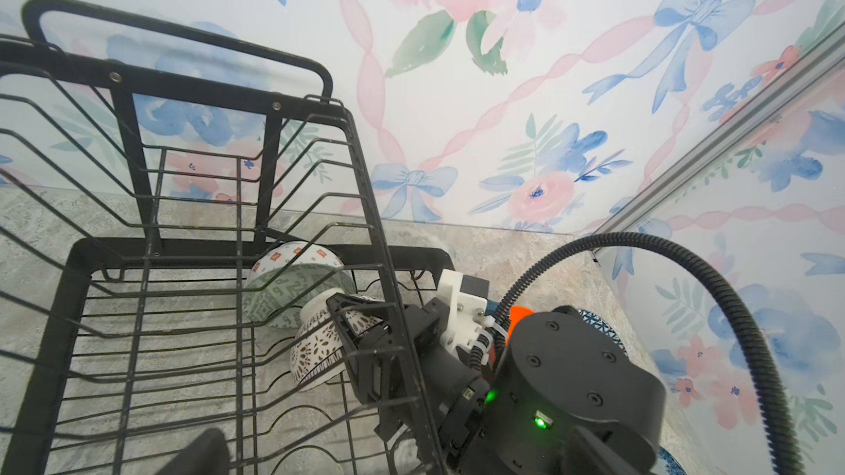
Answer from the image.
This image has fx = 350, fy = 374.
Does the rack seen at [71, 273] appear to the left or to the right of the brown-latticed white ceramic bowl seen at [317, 359] in the frame? -> Left
Given a maximum fingertip travel of 14 centimetres, is the grey-green patterned ceramic bowl seen at [279, 297] within reach of the gripper? Yes or no? -> No
The brown-latticed white ceramic bowl seen at [317, 359] doesn't move. Which direction in the frame, up or down, does the rack seen at [71, 273] have to travel to reach it? -> Down
With a forward move of 30 centimetres, do the fingertips end up short of where they'd be level with the rack seen at [71, 273]? Yes or no? -> No
